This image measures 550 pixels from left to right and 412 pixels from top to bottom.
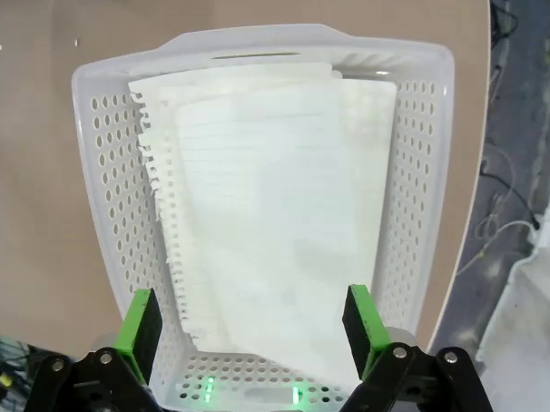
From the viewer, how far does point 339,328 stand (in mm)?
297

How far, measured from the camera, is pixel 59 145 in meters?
0.247

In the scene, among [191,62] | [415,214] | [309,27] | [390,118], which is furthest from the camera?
[390,118]

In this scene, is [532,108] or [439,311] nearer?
[439,311]

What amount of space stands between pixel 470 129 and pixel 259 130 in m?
0.169

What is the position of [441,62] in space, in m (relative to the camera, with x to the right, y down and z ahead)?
(0.088, -0.077, 0.148)

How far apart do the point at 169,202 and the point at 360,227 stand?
15.4 centimetres

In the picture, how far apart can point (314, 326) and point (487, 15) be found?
1.039 ft

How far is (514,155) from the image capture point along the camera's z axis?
1.062 metres

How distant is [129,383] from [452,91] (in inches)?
7.51

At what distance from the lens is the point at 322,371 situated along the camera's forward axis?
0.292 metres

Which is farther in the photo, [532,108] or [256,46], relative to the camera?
[532,108]

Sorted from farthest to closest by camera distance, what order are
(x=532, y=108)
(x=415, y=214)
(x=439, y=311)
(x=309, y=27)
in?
1. (x=532, y=108)
2. (x=439, y=311)
3. (x=415, y=214)
4. (x=309, y=27)

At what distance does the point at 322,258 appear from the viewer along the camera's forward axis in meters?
0.270

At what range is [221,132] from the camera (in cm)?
23.5

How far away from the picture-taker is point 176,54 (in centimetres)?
15.6

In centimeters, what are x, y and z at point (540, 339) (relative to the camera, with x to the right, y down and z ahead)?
(106.2, 52.5, 92.9)

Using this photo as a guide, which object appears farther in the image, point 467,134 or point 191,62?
point 467,134

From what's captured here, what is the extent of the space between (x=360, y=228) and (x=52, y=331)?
1.267ft

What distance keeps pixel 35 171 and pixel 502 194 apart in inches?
56.70

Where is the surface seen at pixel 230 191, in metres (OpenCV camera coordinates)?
(-0.035, -0.011, 0.253)

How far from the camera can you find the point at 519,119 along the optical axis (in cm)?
101.1

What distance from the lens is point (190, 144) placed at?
0.239 m
